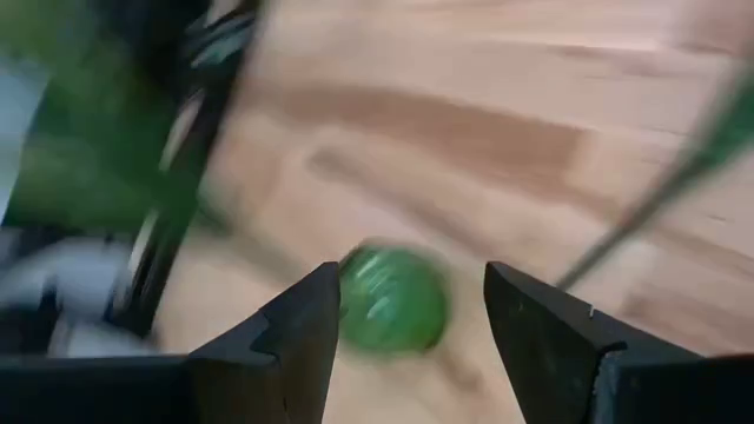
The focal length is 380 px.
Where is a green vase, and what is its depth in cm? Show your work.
Pixel: (394, 298)
Edges: (395, 245), (395, 352)
Apparent size = 352 - 245 = 107 px
True size ≈ 6.2 cm
Distance from the camera = focal length * true size / apparent size = 380 * 6.2 / 107 = 22.0 cm
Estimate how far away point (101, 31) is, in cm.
40.1
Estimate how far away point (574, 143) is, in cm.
21.1
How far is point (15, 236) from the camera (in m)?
0.43
